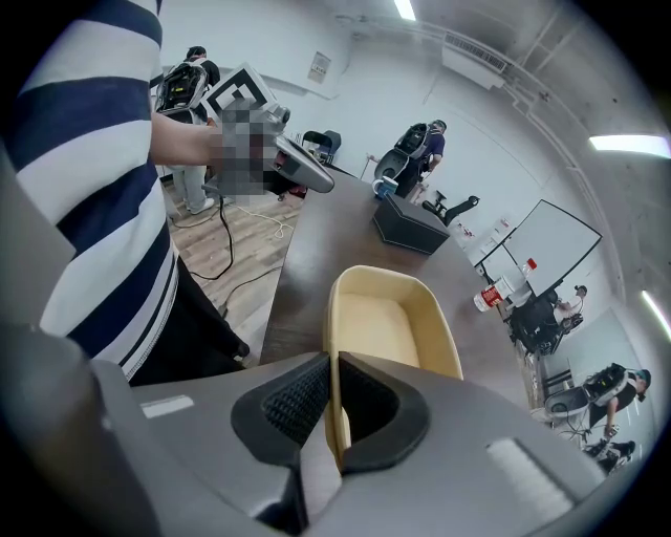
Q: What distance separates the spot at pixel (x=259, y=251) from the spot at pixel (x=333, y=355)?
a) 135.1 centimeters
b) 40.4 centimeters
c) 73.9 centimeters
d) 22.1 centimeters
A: a
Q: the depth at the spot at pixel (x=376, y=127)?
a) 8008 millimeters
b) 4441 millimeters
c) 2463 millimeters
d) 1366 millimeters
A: c
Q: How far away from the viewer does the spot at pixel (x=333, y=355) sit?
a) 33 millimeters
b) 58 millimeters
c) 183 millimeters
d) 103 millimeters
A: d
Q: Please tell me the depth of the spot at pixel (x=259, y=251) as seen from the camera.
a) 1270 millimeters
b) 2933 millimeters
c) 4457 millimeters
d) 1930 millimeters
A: a
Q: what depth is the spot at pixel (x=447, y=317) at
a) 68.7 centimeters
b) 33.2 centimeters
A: b
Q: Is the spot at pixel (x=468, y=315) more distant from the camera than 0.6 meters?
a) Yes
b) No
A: b
